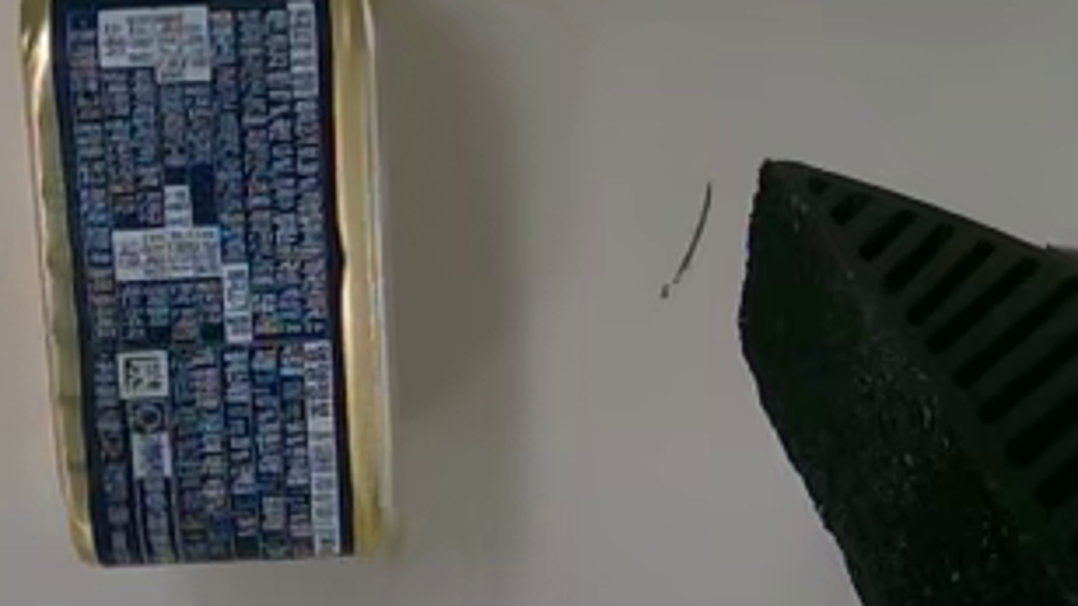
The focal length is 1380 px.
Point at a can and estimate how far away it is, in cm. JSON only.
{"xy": [201, 89], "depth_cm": 19.1}
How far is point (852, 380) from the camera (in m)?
0.105
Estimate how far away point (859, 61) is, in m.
0.261
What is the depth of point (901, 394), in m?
0.096
